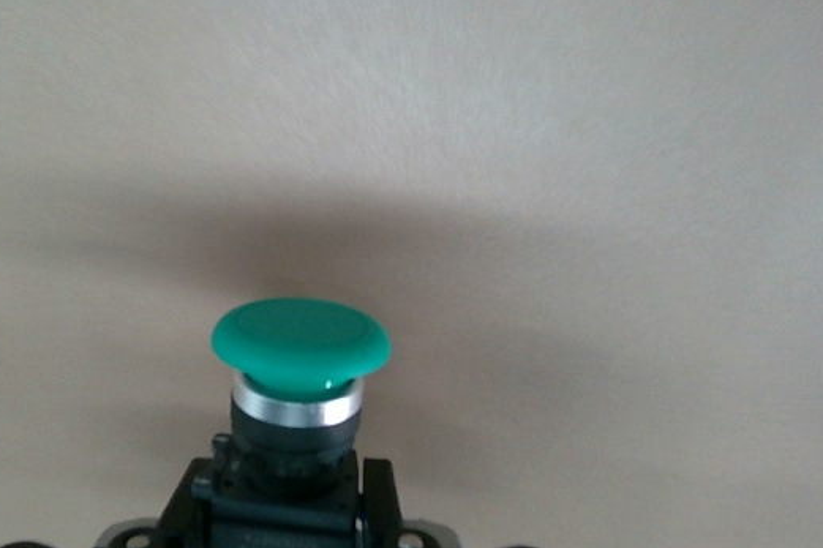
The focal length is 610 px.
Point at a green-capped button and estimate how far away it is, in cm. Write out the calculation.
Pixel: (300, 346)
Edge pixels: (215, 350), (389, 350)
Size in pixels = 389 − 215 = 174 px
Actual size ≈ 3.8 cm
Distance = focal length × actual size ÷ size in pixels = 610 × 3.8 ÷ 174 = 13.3 cm
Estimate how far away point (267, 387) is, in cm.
13.0
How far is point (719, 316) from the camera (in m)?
0.204
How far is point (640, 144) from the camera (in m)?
0.194
